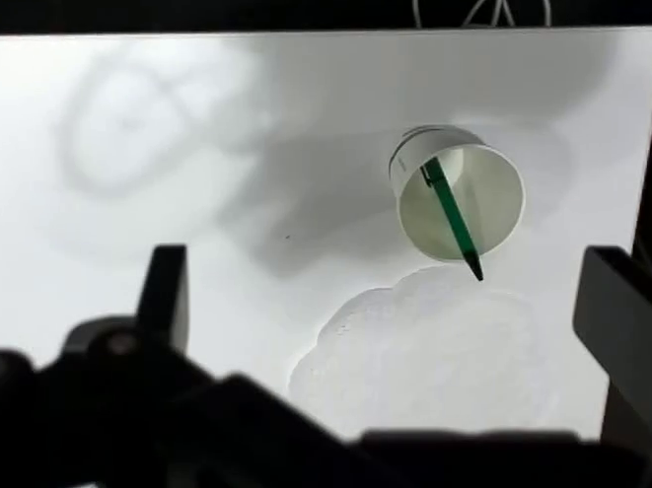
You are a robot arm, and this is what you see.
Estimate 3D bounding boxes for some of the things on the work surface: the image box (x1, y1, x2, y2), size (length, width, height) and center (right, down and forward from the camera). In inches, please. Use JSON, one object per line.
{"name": "white cup", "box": [389, 126, 526, 262], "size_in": [3.5, 3.5, 4.0], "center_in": [3.5, -2.0, 22.3]}

